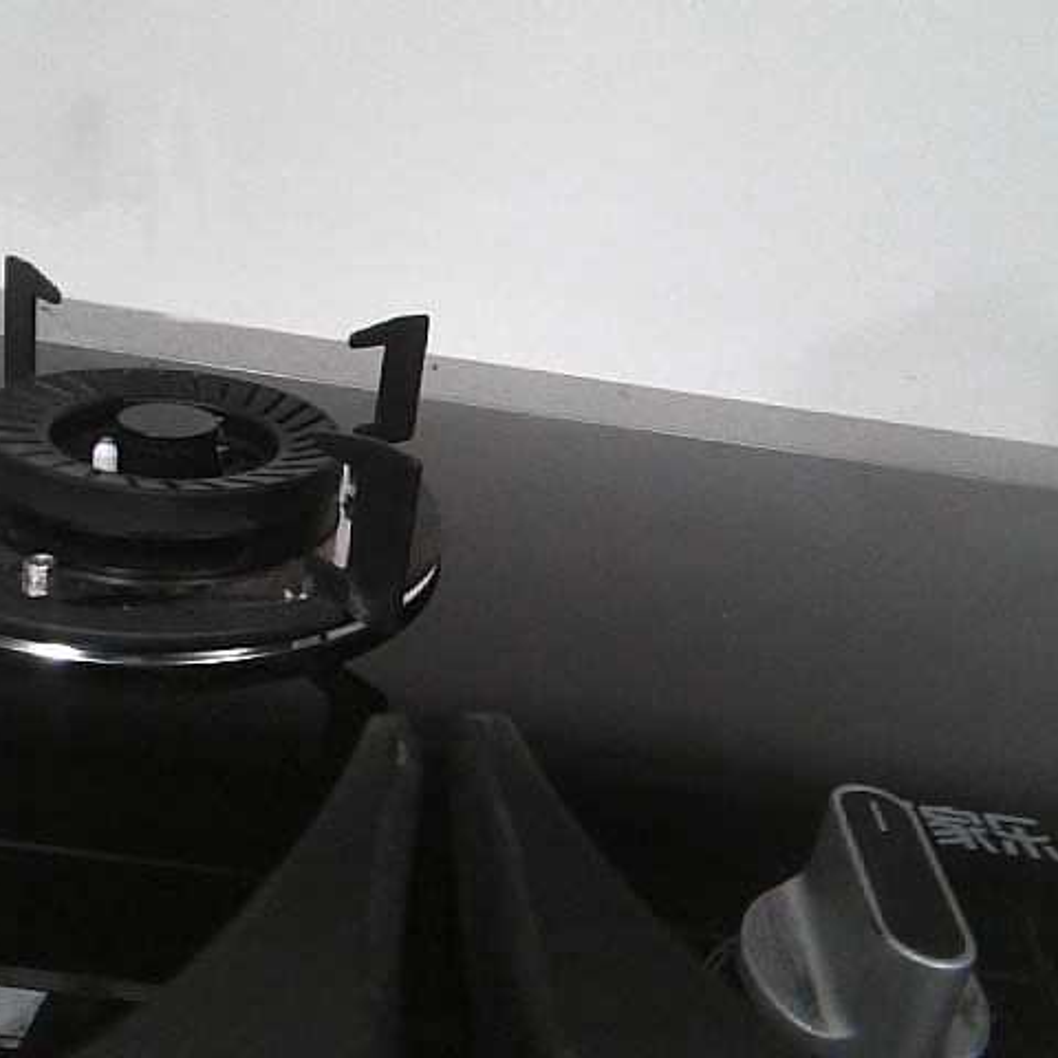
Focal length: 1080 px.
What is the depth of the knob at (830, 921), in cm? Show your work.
Real span ≈ 3.9 cm
Opposite edges: (743, 921), (966, 921)
Apparent span = 966 - 743 = 223 px
Depth = focal length × real span / apparent span = 1080 × 3.9 / 223 = 18.9 cm
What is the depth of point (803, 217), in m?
0.564
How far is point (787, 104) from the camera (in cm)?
54.4
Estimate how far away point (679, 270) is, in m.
0.577
